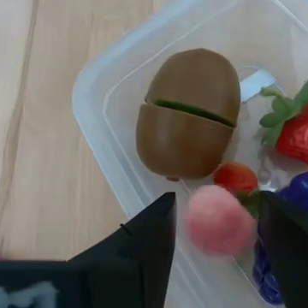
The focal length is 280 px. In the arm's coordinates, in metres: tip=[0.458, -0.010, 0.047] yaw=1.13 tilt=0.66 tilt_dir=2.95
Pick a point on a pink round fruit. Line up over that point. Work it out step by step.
Pink round fruit: pixel (220, 220)
Spot straight below the gripper: (217, 204)
Error right in the image ≈ 0.001 m
Error up in the image ≈ -0.007 m
Image right, in the arm's axes = (cos(yaw), sin(yaw)) = (cos(1.13), sin(1.13)) = (0.427, 0.904)
Image up, in the arm's axes = (-sin(yaw), cos(yaw)) = (-0.904, 0.427)
Move = error right × image right + error up × image up = 0.001 × (0.427, 0.904) + (-0.007) × (-0.904, 0.427) = (0.007, -0.002) m
New position = tip + move = (0.458, -0.010) + (0.007, -0.002) = (0.465, -0.012) m
Distance to move = √(0.007² + (-0.002)²) = 0.007 m
Already lined up (within 0.02 m)? 0.007 < 0.02, so yes
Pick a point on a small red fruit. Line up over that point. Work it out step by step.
Small red fruit: pixel (236, 178)
Spot straight below the gripper: (217, 204)
Error right in the image ≈ 0.008 m
Error up in the image ≈ 0.014 m
Image right, in the arm's axes = (cos(yaw), sin(yaw)) = (cos(1.13), sin(1.13)) = (0.427, 0.904)
Image up, in the arm's axes = (-sin(yaw), cos(yaw)) = (-0.904, 0.427)
Move = error right × image right + error up × image up = 0.008 × (0.427, 0.904) + 0.014 × (-0.904, 0.427) = (-0.009, 0.013) m
New position = tip + move = (0.458, -0.010) + (-0.009, 0.013) = (0.449, 0.003) m
Distance to move = √((-0.009)² + 0.013²) = 0.016 m
Already lined up (within 0.02 m)? 0.016 < 0.02, so yes
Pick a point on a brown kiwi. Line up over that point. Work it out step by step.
Brown kiwi: pixel (188, 111)
Spot straight below the gripper: (217, 204)
Error right in the image ≈ -0.012 m
Error up in the image ≈ 0.041 m
Image right, in the arm's axes = (cos(yaw), sin(yaw)) = (cos(1.13), sin(1.13)) = (0.427, 0.904)
Image up, in the arm's axes = (-sin(yaw), cos(yaw)) = (-0.904, 0.427)
Move = error right × image right + error up × image up = -0.012 × (0.427, 0.904) + 0.041 × (-0.904, 0.427) = (-0.042, 0.007) m
New position = tip + move = (0.458, -0.010) + (-0.042, 0.007) = (0.416, -0.003) m
Distance to move = √((-0.042)² + 0.007²) = 0.043 m
Already lined up (within 0.02 m)? 0.043 ≥ 0.02, so no
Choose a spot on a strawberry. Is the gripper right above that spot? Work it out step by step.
Strawberry: pixel (305, 133)
Spot straight below the gripper: (217, 204)
Error right in the image ≈ 0.041 m
Error up in the image ≈ 0.035 m
Image right, in the arm's axes = (cos(yaw), sin(yaw)) = (cos(1.13), sin(1.13)) = (0.427, 0.904)
Image up, in the arm's axes = (-sin(yaw), cos(yaw)) = (-0.904, 0.427)
Move = error right × image right + error up × image up = 0.041 × (0.427, 0.904) + 0.035 × (-0.904, 0.427) = (-0.014, 0.052) m
New position = tip + move = (0.458, -0.010) + (-0.014, 0.052) = (0.444, 0.042) m
Distance to move = √((-0.014)² + 0.052²) = 0.054 m
Lined up (within 0.02 m)? 0.054 ≥ 0.02, so no
